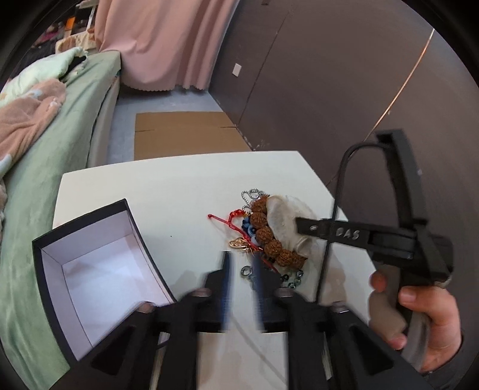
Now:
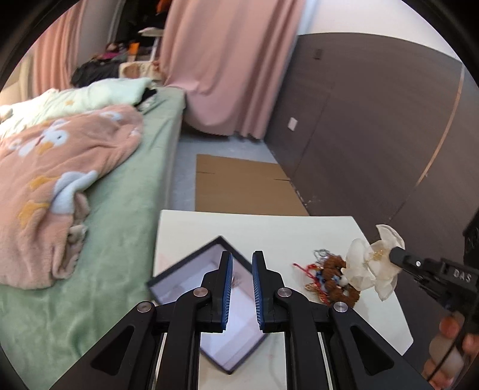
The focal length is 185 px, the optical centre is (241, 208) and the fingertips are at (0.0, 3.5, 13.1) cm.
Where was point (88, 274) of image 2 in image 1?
[7, 264]
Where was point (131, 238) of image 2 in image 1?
[36, 214]
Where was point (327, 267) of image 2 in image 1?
[256, 211]
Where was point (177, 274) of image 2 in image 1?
[63, 242]
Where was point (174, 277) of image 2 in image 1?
[60, 245]
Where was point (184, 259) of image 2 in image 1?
[68, 225]
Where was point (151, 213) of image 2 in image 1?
[55, 181]
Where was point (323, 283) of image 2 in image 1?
[253, 233]
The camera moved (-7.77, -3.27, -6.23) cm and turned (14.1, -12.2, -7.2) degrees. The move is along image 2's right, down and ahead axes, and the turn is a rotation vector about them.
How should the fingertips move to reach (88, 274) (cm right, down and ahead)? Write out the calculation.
Same point in image 1: (7, 264)
Lens distortion: too large to triangulate
Depth by eye ≈ 17.6 cm
Right of the camera ≈ -20.8 cm
Down from the camera ≈ 8.9 cm
From the fingertips = (right, down, depth) - fingertips = (-20.8, 8.9, 17.6) - (0.0, 3.5, 13.1) = (-20.8, 5.4, 4.5) cm
Between the fingers? no
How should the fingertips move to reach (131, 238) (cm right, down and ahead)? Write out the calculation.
Same point in image 1: (36, 214)
Lens distortion: too large to triangulate
Depth by eye ≈ 24.3 cm
Right of the camera ≈ -16.6 cm
Down from the camera ≈ 4.6 cm
From the fingertips = (right, down, depth) - fingertips = (-16.6, 4.6, 24.3) - (0.0, 3.5, 13.1) = (-16.6, 1.1, 11.2) cm
Between the fingers? no
